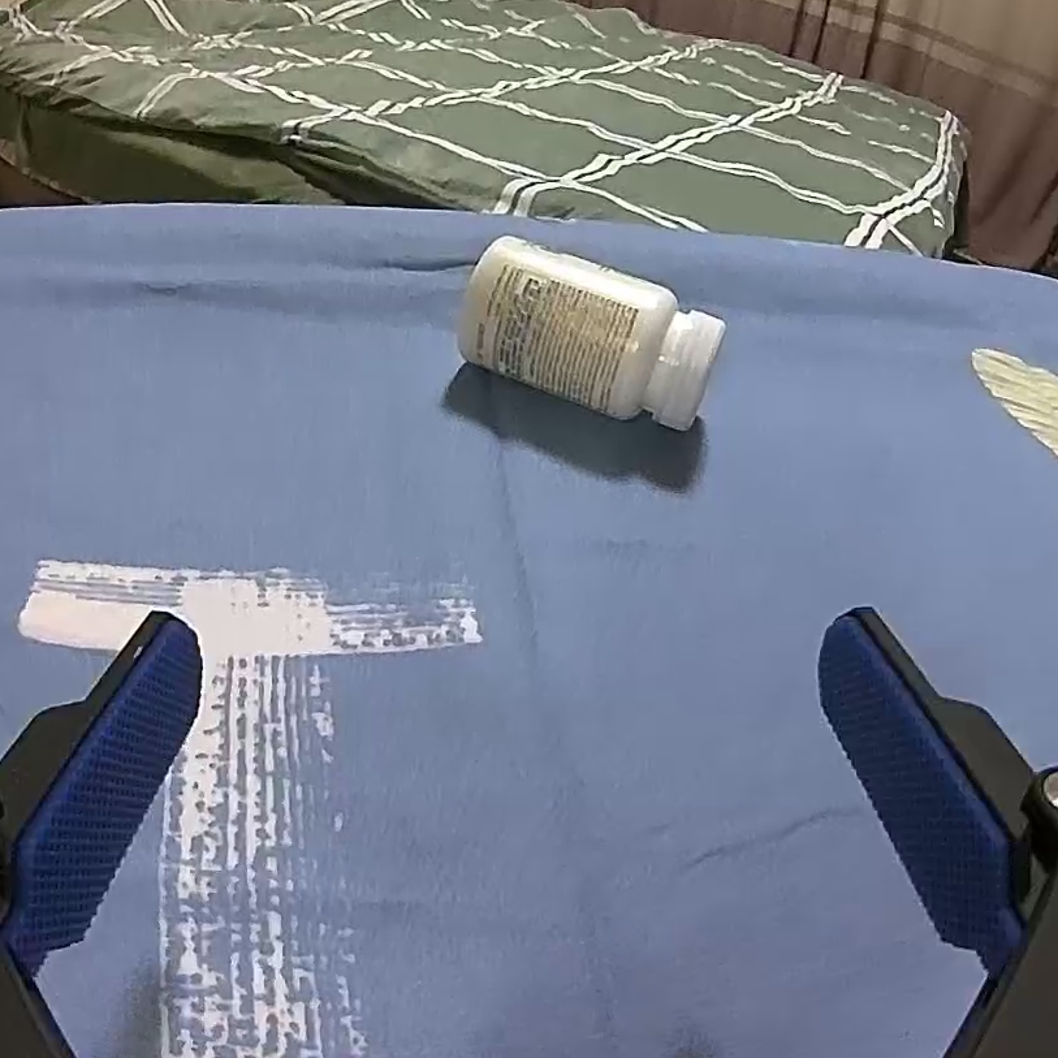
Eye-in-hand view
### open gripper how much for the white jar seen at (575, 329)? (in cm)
4.2 centimetres

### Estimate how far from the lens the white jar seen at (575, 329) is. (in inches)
9.6 inches

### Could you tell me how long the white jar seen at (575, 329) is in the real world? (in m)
0.080 metres

